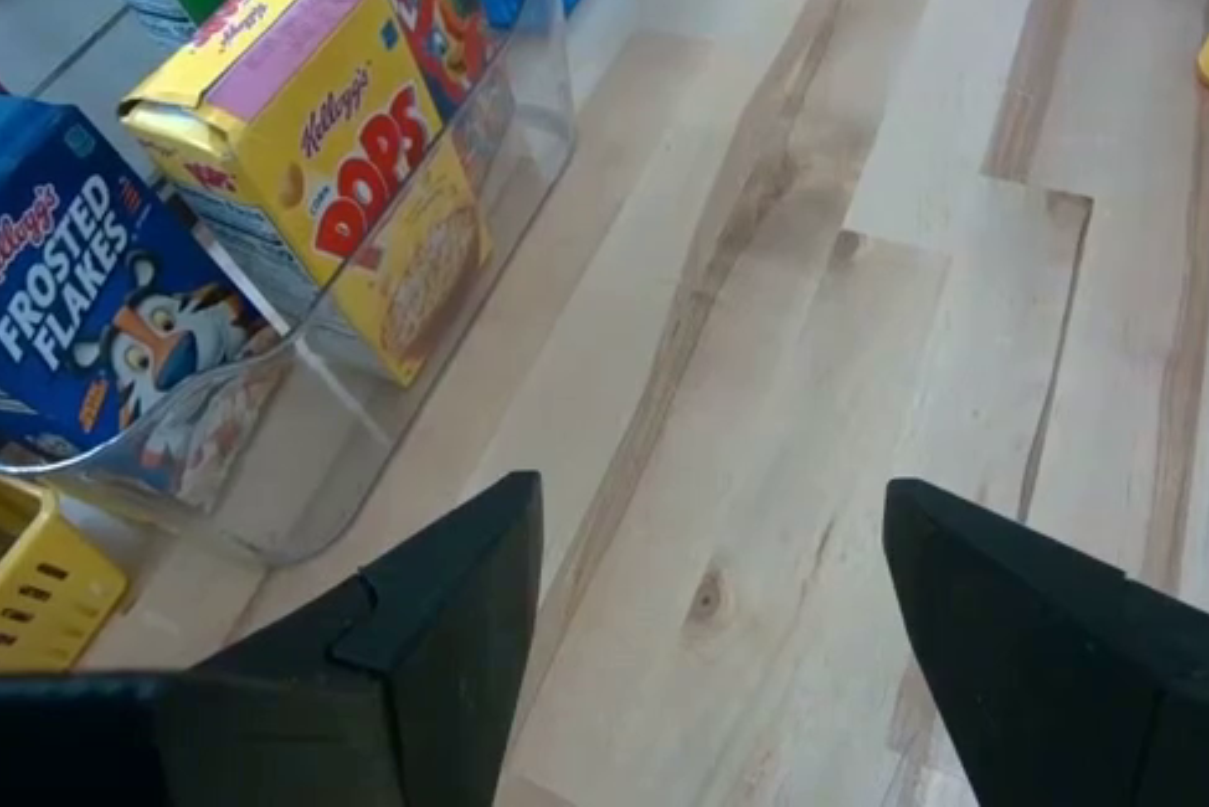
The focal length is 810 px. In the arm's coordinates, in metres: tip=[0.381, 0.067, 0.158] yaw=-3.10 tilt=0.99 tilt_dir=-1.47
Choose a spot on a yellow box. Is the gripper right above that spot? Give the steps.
Yellow box: pixel (284, 125)
Going straight down, the gripper lands at: (727, 743)
Offset right in the image ~ -0.107 m
Offset up in the image ~ 0.127 m
Image right, in the arm's axes = (cos(yaw), sin(yaw)) = (cos(-3.10), sin(-3.10)) = (-0.999, -0.042)
Image up, in the arm's axes = (-sin(yaw), cos(yaw)) = (0.042, -0.999)
Move = offset right * image right + offset up * image up = -0.107 * (-0.999, -0.042) + 0.127 * (0.042, -0.999) = (0.112, -0.122) m
Target = tip + move = (0.381, 0.067) + (0.112, -0.122) = (0.493, -0.055) m
Length of the move = sqrt(0.112**2 + (-0.122)**2) = 0.166 m
Lined up (within 0.02 m)? 0.166 >= 0.02, so no
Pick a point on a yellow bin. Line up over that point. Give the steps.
Yellow bin: pixel (35, 609)
Going straight down, the gripper lands at: (727, 743)
Offset right in the image ~ -0.204 m
Offset up in the image ~ 0.034 m
Image right, in the arm's axes = (cos(yaw), sin(yaw)) = (cos(-3.10), sin(-3.10)) = (-0.999, -0.042)
Image up, in the arm's axes = (-sin(yaw), cos(yaw)) = (0.042, -0.999)
Move = offset right * image right + offset up * image up = -0.204 * (-0.999, -0.042) + 0.034 * (0.042, -0.999) = (0.205, -0.025) m
Target = tip + move = (0.381, 0.067) + (0.205, -0.025) = (0.586, 0.042) m
Length of the move = sqrt(0.205**2 + (-0.025)**2) = 0.207 m
Lined up already (within 0.02 m)? 0.207 >= 0.02, so no
